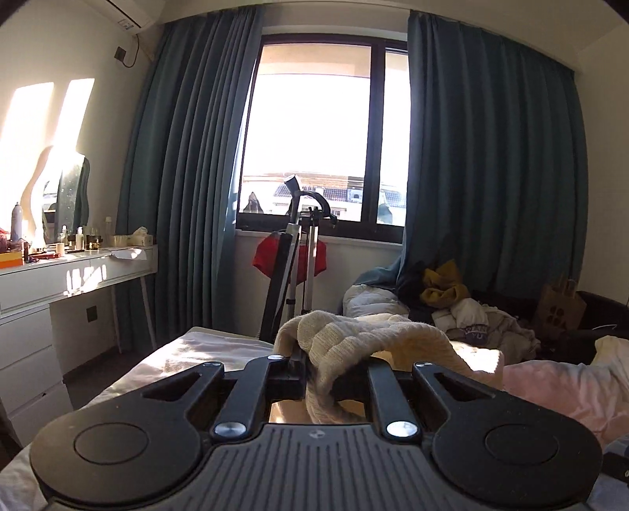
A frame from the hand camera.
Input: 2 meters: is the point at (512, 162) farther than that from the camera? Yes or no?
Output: No
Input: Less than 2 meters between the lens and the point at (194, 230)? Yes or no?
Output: Yes
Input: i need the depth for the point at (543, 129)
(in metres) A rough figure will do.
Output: About 1.3 meters
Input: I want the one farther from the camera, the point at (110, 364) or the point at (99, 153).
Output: The point at (110, 364)
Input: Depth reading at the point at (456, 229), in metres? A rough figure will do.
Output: About 1.5 meters
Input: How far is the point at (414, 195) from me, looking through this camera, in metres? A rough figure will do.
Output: About 1.4 meters
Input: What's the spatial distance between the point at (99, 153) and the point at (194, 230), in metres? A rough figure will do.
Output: About 0.8 meters
